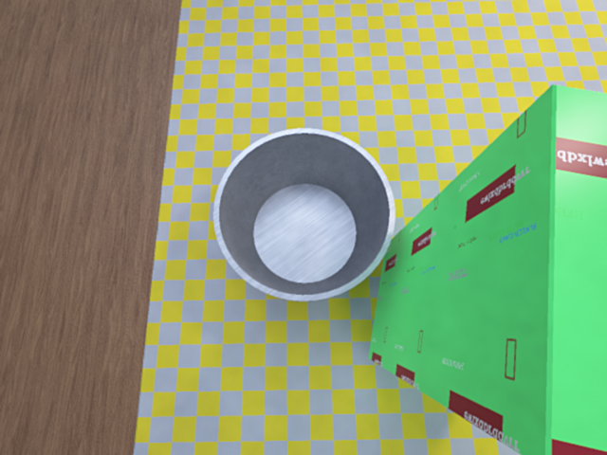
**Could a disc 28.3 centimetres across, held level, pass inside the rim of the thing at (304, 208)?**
No.

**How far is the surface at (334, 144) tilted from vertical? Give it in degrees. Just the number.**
2

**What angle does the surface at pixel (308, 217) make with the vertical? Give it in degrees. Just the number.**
90

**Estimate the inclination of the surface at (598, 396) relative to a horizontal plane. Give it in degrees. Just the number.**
0

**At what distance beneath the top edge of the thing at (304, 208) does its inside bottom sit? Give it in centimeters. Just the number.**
6.8

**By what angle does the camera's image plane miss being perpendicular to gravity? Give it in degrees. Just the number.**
16

